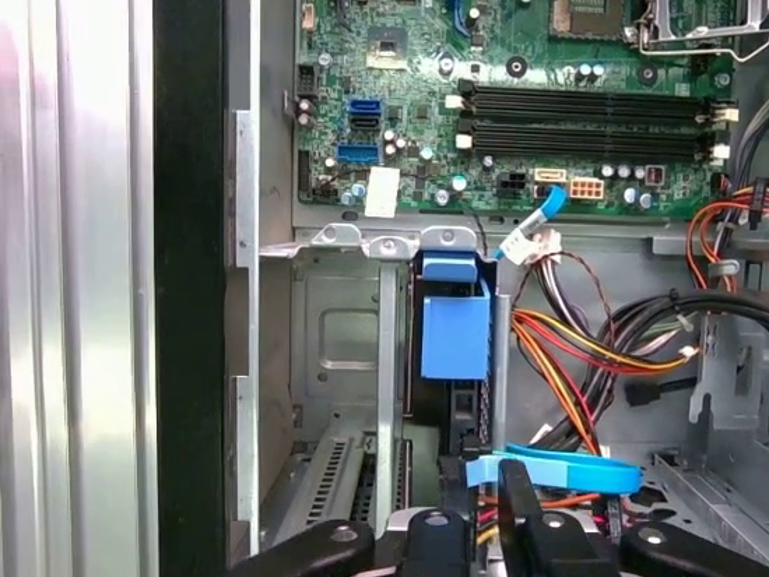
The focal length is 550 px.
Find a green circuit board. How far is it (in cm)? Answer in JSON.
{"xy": [399, 13], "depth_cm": 30.1}
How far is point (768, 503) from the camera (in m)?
0.276
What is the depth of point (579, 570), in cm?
9.2
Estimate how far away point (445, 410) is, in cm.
18.0
